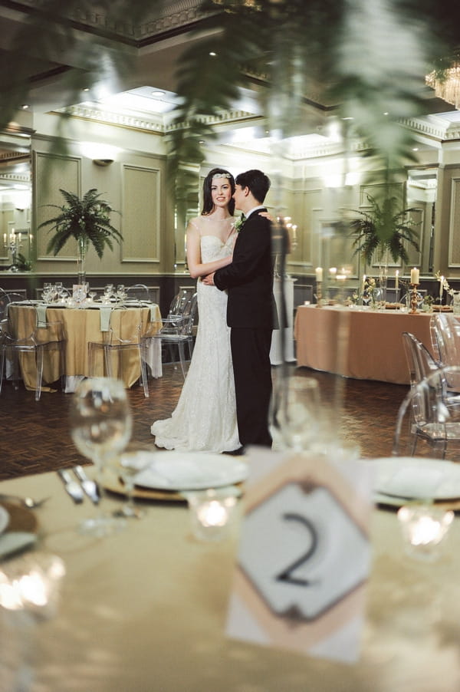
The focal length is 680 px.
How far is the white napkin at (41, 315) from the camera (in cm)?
596.9
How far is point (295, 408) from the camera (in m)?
0.858
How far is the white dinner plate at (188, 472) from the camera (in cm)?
103.6
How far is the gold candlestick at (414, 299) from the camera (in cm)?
649.6
